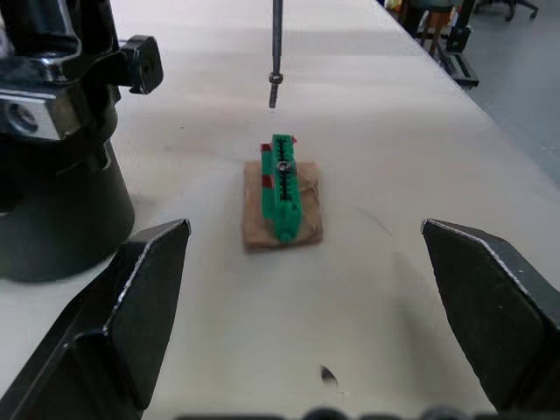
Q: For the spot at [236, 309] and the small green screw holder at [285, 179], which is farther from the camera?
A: The farther one is the small green screw holder at [285, 179].
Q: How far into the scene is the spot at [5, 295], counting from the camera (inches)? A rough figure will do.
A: It's 4 in away.
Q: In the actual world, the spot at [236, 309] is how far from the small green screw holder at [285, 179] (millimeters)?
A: About 47 mm.
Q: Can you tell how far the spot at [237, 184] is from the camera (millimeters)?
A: Maybe 143 mm.
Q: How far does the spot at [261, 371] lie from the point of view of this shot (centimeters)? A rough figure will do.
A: Estimated at 9 cm.
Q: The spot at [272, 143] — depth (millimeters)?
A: It's about 132 mm away.
